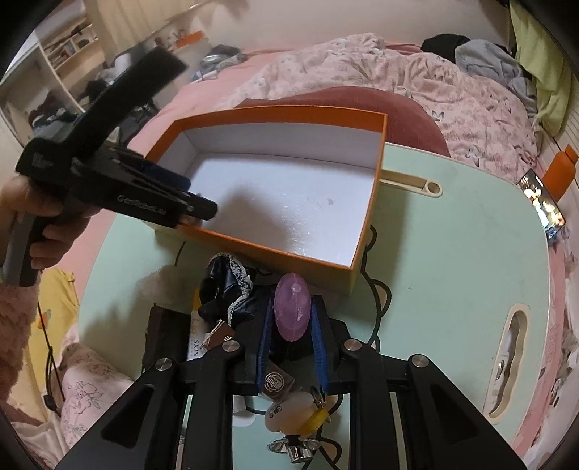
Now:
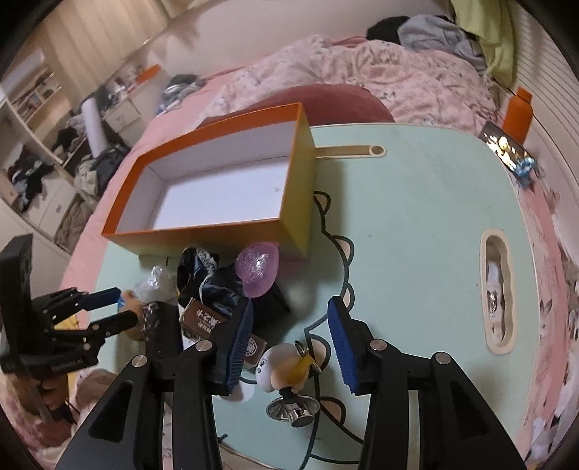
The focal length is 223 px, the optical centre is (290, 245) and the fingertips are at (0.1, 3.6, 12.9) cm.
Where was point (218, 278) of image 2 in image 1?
[253, 305]
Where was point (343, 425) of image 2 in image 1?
[335, 464]
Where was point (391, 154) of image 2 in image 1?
[447, 197]
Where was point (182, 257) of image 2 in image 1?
[211, 267]
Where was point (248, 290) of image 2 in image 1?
[285, 332]
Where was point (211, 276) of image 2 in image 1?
[244, 299]
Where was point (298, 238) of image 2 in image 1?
[352, 282]
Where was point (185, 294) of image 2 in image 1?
[209, 309]
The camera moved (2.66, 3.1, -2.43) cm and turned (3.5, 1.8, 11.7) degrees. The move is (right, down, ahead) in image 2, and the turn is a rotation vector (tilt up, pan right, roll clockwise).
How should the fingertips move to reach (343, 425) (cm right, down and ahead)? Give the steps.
In image 1: (335, 464)
Lens distortion: too large to triangulate
Depth by eye ≈ 12.0 cm
Right of the camera ≈ 3.9 cm
Down from the camera ≈ 13.2 cm
Offset = (right, down, depth) - fingertips = (3.9, 13.2, 12.0) - (0.1, 3.6, 12.9) = (3.8, 9.6, -0.9) cm
Would the fingertips close on that exact spot? no
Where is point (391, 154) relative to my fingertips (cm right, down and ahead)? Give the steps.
In image 1: (447, 197)
Lens distortion: too large to triangulate
Depth by eye ≈ 20.3 cm
Right of the camera ≈ 10.7 cm
Down from the camera ≈ -9.5 cm
Offset = (right, down, depth) - fingertips = (10.7, -9.5, 20.3) - (0.1, 3.6, 12.9) = (10.6, -13.1, 7.4) cm
Would the fingertips close on that exact spot? no
